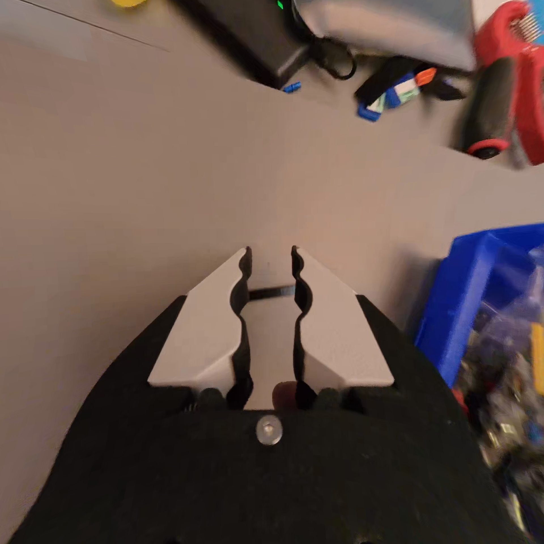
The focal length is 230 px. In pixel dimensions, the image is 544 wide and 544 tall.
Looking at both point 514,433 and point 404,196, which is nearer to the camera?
point 514,433

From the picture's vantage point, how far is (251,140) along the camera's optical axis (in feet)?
0.629

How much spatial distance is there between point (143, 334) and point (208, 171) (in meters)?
0.151

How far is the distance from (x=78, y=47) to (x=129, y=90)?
0.046 meters

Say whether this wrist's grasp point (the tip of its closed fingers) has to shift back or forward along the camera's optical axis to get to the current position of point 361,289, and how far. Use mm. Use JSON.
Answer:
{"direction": "forward", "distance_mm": 50}

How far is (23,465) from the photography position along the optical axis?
16.3 centimetres

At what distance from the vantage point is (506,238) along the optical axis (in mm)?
157

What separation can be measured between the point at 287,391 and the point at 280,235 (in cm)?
13.0

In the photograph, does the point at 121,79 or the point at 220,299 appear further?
the point at 121,79

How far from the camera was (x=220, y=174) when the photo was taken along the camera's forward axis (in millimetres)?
187

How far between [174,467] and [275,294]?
5.91 inches

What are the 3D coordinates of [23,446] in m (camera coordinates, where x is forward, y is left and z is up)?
(0.163, 0.178, -0.124)

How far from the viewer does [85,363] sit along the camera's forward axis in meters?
0.170

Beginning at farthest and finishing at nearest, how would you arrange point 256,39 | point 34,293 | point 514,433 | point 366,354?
point 256,39 → point 34,293 → point 514,433 → point 366,354

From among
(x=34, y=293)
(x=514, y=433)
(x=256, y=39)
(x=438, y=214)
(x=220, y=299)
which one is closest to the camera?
(x=220, y=299)

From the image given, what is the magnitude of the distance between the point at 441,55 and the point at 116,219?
0.330 metres

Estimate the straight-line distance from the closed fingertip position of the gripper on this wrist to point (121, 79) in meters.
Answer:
0.181

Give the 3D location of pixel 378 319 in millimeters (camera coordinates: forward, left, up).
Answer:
(83, -39, -17)

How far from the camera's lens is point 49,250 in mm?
168

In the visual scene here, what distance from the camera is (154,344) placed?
7.3 centimetres

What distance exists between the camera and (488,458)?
145 mm

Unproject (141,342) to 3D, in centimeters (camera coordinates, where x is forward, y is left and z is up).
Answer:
(7.3, 4.2, -2.3)

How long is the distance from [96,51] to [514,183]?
38.9 cm

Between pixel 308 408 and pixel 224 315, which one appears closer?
pixel 224 315

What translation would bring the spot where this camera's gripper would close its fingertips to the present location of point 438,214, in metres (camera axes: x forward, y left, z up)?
(0.062, -0.156, 0.039)

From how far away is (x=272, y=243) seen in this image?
0.631ft

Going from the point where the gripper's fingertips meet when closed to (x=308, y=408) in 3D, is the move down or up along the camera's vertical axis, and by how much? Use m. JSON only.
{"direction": "down", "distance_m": 0.128}
